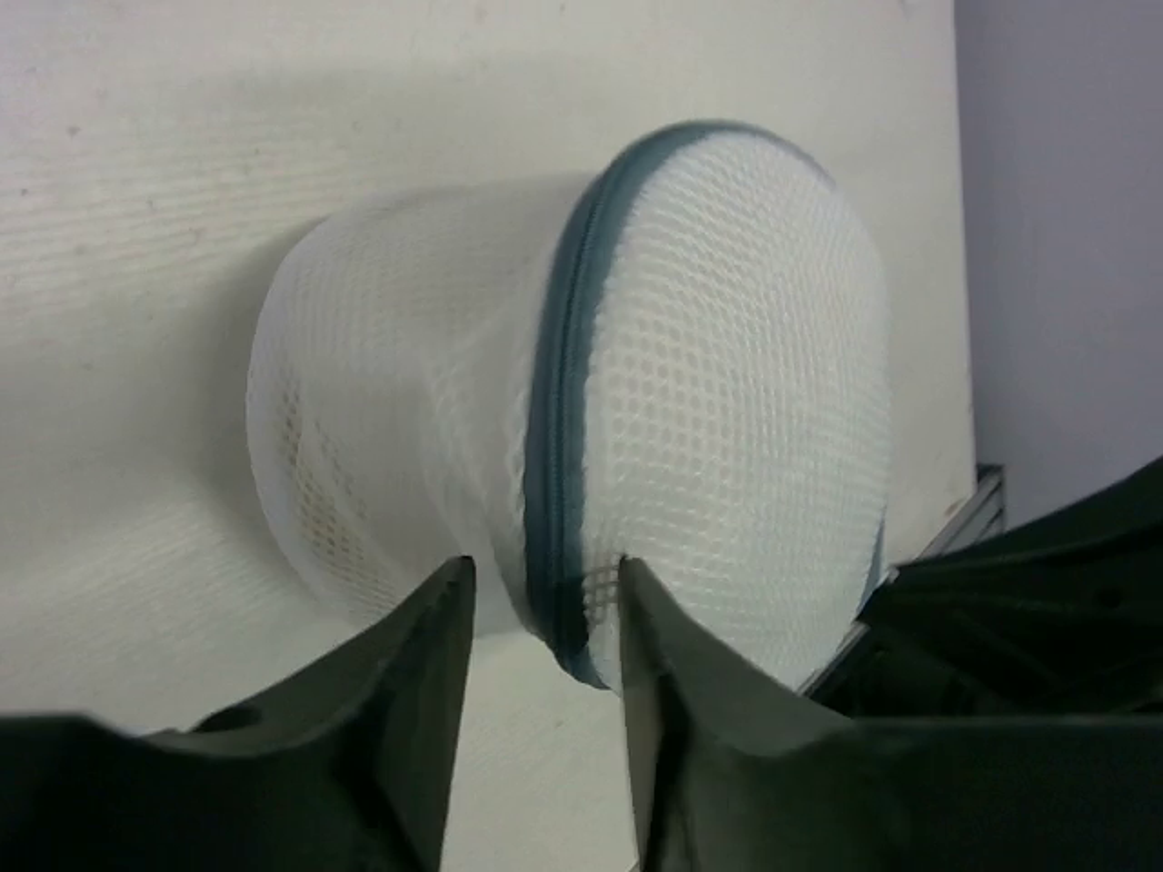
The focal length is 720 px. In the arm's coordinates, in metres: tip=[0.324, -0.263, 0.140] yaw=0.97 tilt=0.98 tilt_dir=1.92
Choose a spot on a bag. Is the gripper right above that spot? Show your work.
Bag: at (727, 364)
Where the gripper would land: (537, 565)
Error right in the image: about 0.036 m
Error up in the image: about 0.042 m
Image right, in the arm's axes = (cos(yaw), sin(yaw)) = (cos(0.97), sin(0.97)) = (0.565, 0.825)
Image up, in the arm's axes = (-sin(yaw), cos(yaw)) = (-0.825, 0.565)
Move = error right * image right + error up * image up = 0.036 * (0.565, 0.825) + 0.042 * (-0.825, 0.565) = (-0.014, 0.053) m
Goal = tip + move = (0.324, -0.263) + (-0.014, 0.053) = (0.310, -0.210) m
Length of the move = sqrt((-0.014)^2 + 0.053^2) = 0.055 m
Lined up (within 0.02 m)? 0.055 >= 0.02, so no
